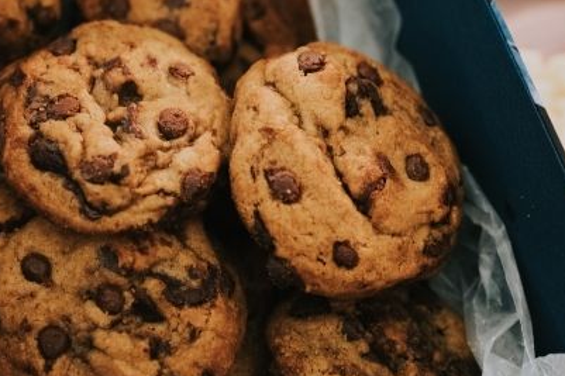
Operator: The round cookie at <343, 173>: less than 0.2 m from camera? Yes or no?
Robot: No
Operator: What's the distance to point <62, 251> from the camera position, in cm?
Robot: About 36.5 cm
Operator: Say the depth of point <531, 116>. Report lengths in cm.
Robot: About 36.4 cm
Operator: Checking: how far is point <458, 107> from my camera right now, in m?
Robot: About 0.409 m
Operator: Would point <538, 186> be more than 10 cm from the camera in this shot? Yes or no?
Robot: Yes
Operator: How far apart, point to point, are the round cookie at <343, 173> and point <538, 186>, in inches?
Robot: About 2.3 in
